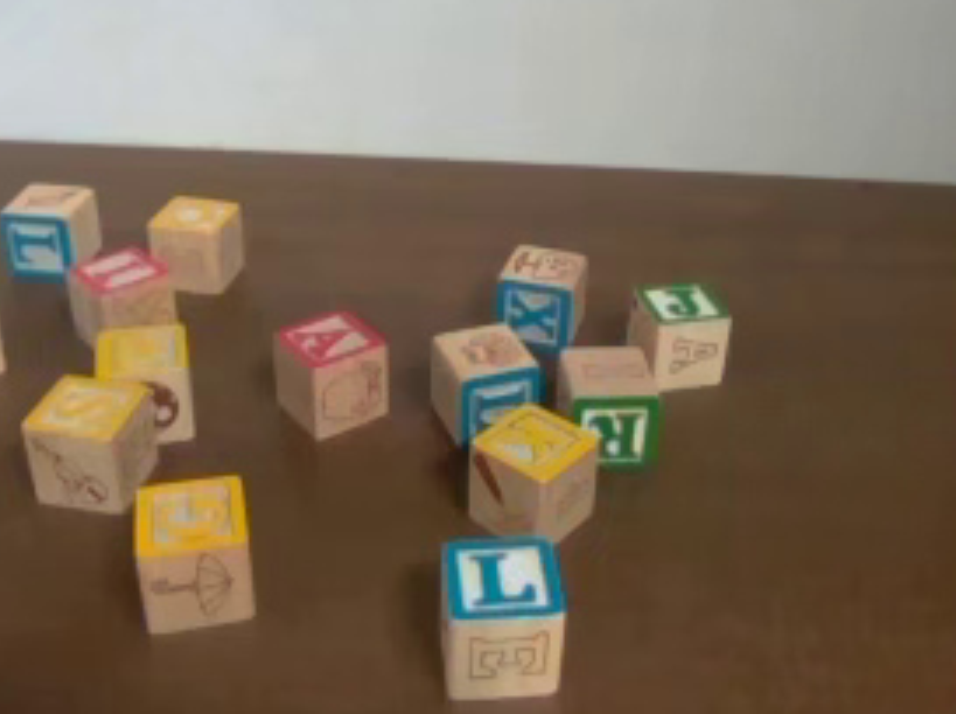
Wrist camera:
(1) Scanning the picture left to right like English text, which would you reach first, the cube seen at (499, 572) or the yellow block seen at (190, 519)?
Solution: The yellow block.
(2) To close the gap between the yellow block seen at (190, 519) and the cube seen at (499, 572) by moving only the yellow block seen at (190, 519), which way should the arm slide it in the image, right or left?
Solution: Right.
